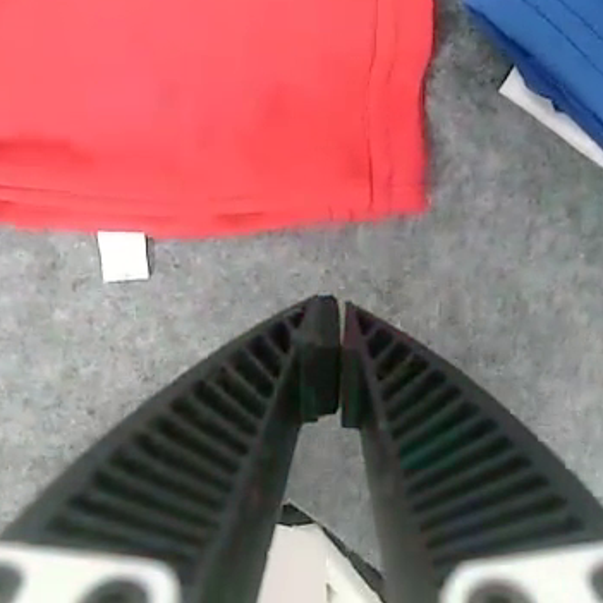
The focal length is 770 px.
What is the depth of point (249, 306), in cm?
24.8
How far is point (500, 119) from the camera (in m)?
0.248
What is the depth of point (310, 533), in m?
0.252
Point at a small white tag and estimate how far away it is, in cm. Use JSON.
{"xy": [124, 255], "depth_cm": 24.4}
